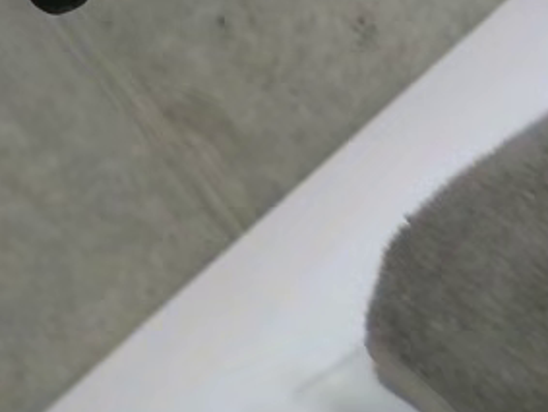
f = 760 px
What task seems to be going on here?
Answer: Unclear, possibly handling the fuzzy grey item
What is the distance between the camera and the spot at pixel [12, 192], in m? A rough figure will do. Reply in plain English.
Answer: Measured from the camera, the spot at pixel [12, 192] is 0.58 m away.
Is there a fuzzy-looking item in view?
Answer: Yes, there is.
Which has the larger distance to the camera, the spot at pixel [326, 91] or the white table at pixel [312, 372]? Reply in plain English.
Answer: Of the spot at pixel [326, 91] and the white table at pixel [312, 372], the one with the larger depth is the spot at pixel [326, 91].
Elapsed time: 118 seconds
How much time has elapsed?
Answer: 118 seconds have elapsed.
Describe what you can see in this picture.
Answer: A blurry, tilted view shows a fuzzy grey-brown item on a white surface, with a stained grey floor-like area beyond the edge and a small dark object in the top left corner.
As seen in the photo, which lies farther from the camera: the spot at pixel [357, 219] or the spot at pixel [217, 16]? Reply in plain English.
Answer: Comparing the spot at pixel [357, 219] with the spot at pixel [217, 16], the object at greater depth is the spot at pixel [217, 16].
